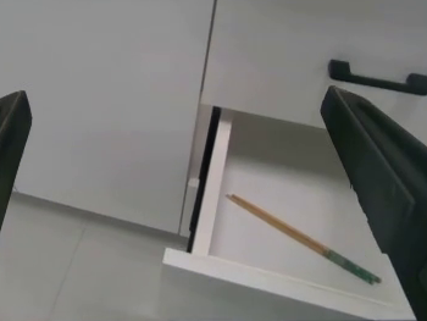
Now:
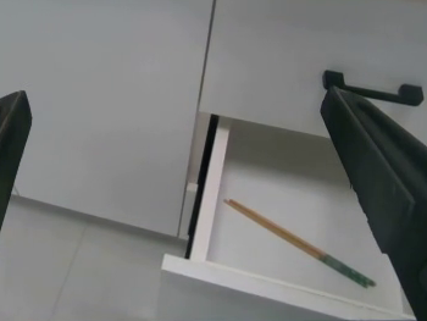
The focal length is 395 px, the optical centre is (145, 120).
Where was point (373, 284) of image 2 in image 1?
[379, 281]
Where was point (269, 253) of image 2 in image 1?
[272, 249]
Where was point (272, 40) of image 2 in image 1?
[277, 29]
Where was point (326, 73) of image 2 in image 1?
[331, 63]
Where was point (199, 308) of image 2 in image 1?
[201, 304]
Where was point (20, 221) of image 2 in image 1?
[17, 218]
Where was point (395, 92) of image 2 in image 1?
[403, 81]
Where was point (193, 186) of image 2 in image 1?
[194, 181]
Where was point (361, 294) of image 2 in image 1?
[367, 290]
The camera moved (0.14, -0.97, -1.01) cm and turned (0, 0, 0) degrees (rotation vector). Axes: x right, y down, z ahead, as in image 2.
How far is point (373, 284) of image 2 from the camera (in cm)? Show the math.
In image 1: (379, 281)
Lens distortion: too large to triangulate
Estimated depth ≈ 55.9 cm
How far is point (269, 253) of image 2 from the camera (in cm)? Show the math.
In image 1: (272, 249)
Lens distortion: small
Corrected for the turn = (272, 249) rotated by (0, 0, 0) degrees = (272, 249)
Disparity in y = 249 − 253 = -4 px, too small to triangulate
Estimated depth ≈ 58.2 cm
